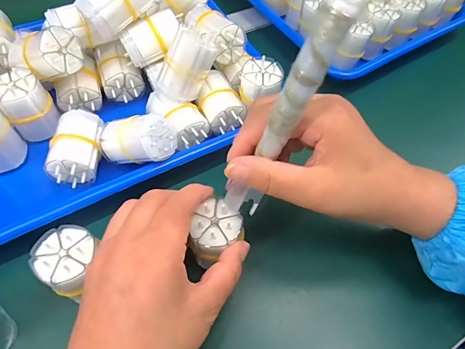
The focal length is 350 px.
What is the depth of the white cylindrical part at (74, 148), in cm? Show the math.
Edge pixels: (84, 110), (63, 183)
True size ≈ 6.7 cm
Apparent size = √((84 − 63)² + (183 − 110)²) = 76 px
Depth = focal length × true size / apparent size = 350 × 6.7 / 76 = 30.9 cm
